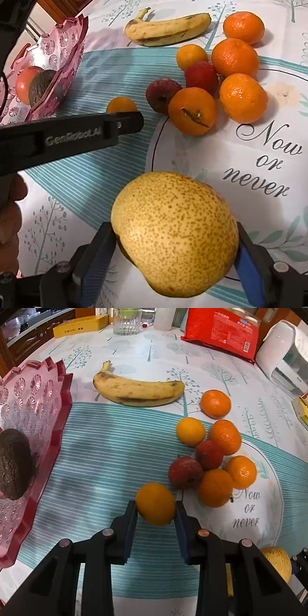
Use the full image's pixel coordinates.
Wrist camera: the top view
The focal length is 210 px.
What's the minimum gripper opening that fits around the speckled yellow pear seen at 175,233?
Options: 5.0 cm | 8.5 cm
5.0 cm
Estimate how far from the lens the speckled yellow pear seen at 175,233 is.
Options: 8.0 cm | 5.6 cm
8.0 cm
